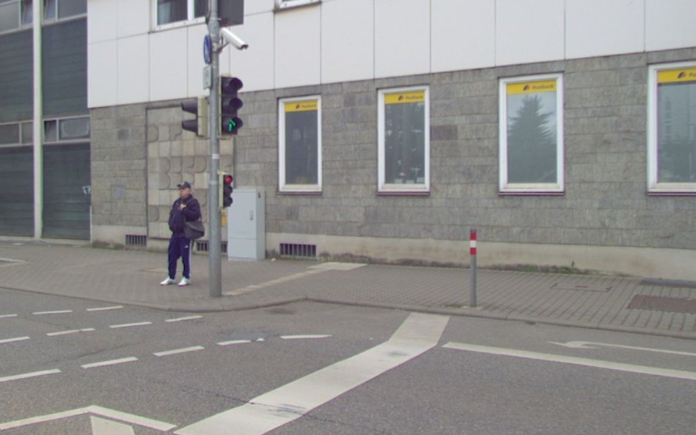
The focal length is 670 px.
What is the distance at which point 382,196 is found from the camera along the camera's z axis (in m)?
12.7

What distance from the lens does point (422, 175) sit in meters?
12.5

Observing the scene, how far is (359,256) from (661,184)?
527cm

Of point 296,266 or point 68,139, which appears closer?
point 296,266

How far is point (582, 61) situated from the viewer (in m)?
11.0

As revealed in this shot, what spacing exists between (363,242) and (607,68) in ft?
16.8

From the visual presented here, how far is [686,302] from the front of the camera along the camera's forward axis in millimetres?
9191

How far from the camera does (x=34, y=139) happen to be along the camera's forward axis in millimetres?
18967

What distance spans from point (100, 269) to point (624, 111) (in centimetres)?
994

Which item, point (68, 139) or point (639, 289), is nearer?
point (639, 289)

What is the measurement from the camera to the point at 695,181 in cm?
1049

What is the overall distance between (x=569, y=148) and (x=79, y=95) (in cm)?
1327

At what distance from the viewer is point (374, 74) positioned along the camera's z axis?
12.7 metres

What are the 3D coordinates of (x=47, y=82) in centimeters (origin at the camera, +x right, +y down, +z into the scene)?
(-880, -383, 1886)

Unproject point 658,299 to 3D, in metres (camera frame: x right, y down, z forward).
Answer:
(4.06, 1.03, 9.31)

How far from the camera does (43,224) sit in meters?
19.0

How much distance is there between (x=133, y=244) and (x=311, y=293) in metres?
7.89

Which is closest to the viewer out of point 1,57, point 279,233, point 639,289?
point 639,289

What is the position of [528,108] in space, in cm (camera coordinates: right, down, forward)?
(302, -180, 1154)

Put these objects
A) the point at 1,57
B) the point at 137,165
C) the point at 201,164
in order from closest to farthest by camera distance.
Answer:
the point at 201,164 → the point at 137,165 → the point at 1,57

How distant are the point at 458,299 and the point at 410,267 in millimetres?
3226

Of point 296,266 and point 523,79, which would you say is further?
point 296,266

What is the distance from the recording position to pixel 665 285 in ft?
34.3
